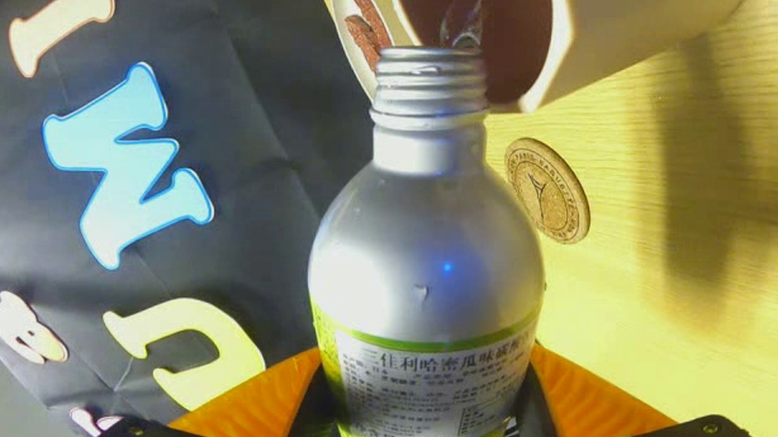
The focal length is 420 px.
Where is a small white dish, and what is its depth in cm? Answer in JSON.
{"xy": [361, 27], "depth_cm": 44.3}
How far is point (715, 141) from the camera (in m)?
0.184
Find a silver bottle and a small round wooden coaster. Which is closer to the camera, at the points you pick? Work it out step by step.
Silver bottle: at (425, 260), depth ≈ 8.7 cm
Small round wooden coaster: at (548, 190), depth ≈ 35.9 cm
Depths: 8.7 < 35.9
Closer: silver bottle
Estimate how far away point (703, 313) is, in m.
0.248
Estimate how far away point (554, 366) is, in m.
0.119
